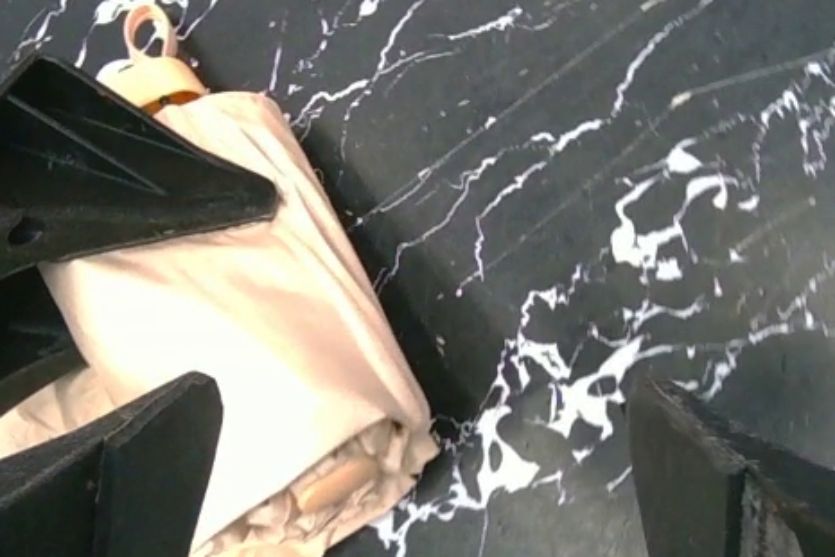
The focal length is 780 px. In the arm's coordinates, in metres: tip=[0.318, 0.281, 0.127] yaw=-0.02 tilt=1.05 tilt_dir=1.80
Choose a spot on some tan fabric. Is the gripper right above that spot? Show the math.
Tan fabric: pixel (243, 306)
Going straight down, the gripper lands at: (566, 392)
Gap right in the picture: about -0.067 m
Gap up in the picture: about 0.023 m
Picture right, in the arm's axes = (cos(yaw), sin(yaw)) = (cos(-0.02), sin(-0.02)) = (1.000, -0.020)
Picture up, in the arm's axes = (-sin(yaw), cos(yaw)) = (0.020, 1.000)
Move = gap right * picture right + gap up * picture up = -0.067 * (1.000, -0.020) + 0.023 * (0.020, 1.000) = (-0.067, 0.024) m
New position = tip + move = (0.318, 0.281) + (-0.067, 0.024) = (0.251, 0.305) m
Length of the move = sqrt((-0.067)^2 + 0.024^2) = 0.071 m
Lined up (within 0.02 m)? 0.071 >= 0.02, so no
